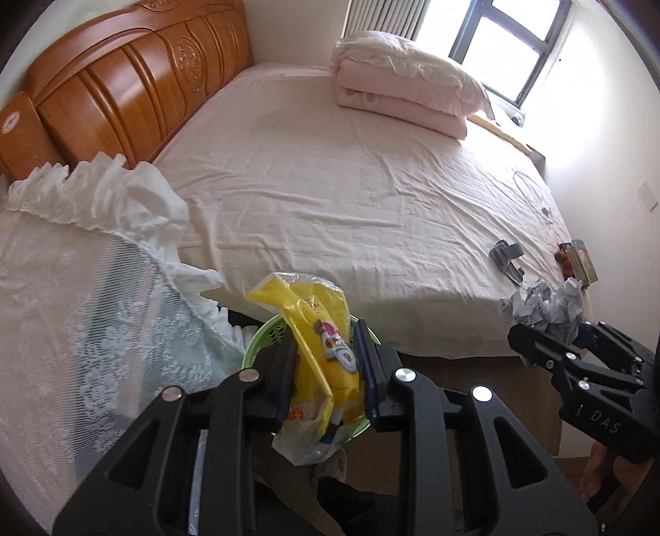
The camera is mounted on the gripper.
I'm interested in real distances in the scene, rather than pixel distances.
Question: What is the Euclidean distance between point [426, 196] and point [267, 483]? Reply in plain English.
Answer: Approximately 116.8cm.

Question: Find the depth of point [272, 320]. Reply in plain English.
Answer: Around 45.6cm.

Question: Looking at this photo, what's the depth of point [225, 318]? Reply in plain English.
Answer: Somewhere near 43.3cm.

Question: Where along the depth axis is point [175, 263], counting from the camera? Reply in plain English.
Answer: Close to 25.8cm.

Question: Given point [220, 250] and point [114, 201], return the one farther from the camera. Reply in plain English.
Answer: Farther: point [220, 250]

